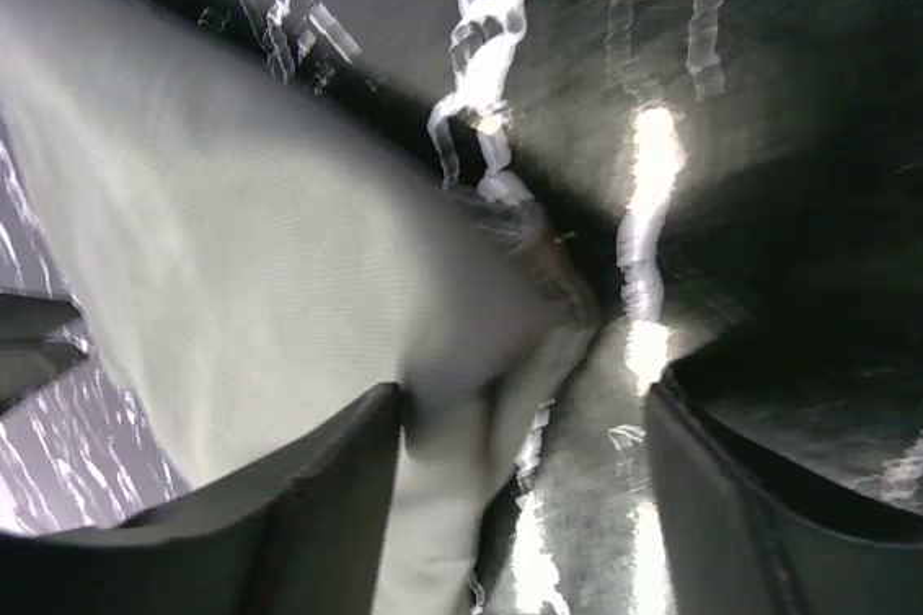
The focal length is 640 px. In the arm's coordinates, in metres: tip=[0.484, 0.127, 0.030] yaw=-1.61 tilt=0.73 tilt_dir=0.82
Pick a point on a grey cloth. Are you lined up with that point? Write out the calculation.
Grey cloth: pixel (263, 265)
Spot straight below the gripper: (525, 393)
Offset right in the image ~ -0.083 m
Offset up in the image ~ 0.019 m
Image right, in the arm's axes = (cos(yaw), sin(yaw)) = (cos(-1.61), sin(-1.61)) = (-0.039, -0.999)
Image up, in the arm's axes = (-sin(yaw), cos(yaw)) = (0.999, -0.039)
Move = offset right * image right + offset up * image up = -0.083 * (-0.039, -0.999) + 0.019 * (0.999, -0.039) = (0.022, 0.082) m
Goal = tip + move = (0.484, 0.127) + (0.022, 0.082) = (0.506, 0.209) m
Distance to move = sqrt(0.022**2 + 0.082**2) = 0.085 m
Lined up (within 0.02 m)? 0.085 >= 0.02, so no
